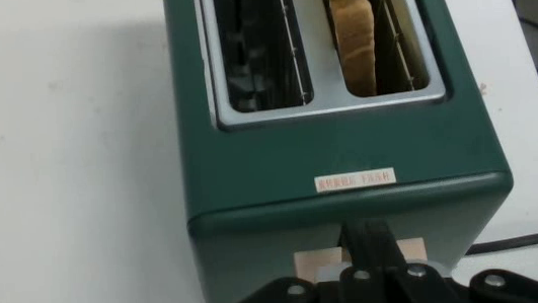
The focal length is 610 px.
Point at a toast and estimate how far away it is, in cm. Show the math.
Position in the image: (351, 13)
Edges: (333, 21), (372, 12)
Apparent span = sqrt((372 - 333)^2 + (21 - 12)^2) = 40 px
Real span ≈ 1.6 cm
Distance = focal length * real span / apparent span = 610 * 1.6 / 40 = 24.4 cm
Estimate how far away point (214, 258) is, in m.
0.24
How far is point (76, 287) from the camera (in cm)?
37.3
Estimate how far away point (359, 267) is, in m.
0.16
